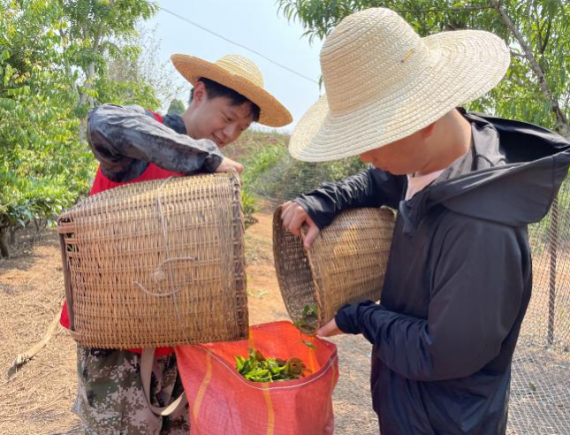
1. Say the depth of the dark patterned sleeve at (144, 143). Roughly is fine.
About 152 cm from the camera.
2. what depth is the surface at (475, 69) at
Roughly is fine.
Its depth is about 139 cm.
3. The woven bamboo basket at (156, 264) is how far from the camera? Roughly is fine.
It's about 150 cm away.
